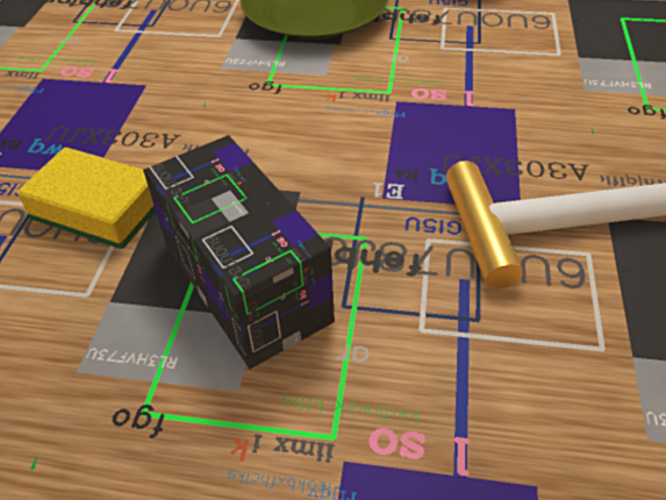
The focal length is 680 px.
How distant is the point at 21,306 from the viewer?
0.487 m

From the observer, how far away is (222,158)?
46.9cm

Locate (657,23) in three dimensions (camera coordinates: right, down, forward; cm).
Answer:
(34.9, -24.3, 71.8)

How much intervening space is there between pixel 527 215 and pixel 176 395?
0.278m

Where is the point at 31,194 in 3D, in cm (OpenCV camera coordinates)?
(-23.1, -4.3, 52.0)

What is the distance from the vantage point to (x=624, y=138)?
1.938 ft

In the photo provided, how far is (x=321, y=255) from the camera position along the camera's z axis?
1.346 ft

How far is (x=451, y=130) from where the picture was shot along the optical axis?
23.84 inches

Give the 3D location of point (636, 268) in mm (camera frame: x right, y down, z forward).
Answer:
(221, 13, 492)

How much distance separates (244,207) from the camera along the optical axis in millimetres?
436

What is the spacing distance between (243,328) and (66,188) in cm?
21.0

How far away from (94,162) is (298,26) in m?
0.297

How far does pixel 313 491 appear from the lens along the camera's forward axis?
1.281 feet

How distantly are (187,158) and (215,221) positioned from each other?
2.67 inches

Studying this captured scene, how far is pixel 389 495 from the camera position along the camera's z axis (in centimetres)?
38.7

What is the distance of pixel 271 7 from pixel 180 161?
1.168ft

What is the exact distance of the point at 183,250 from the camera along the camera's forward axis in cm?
46.6
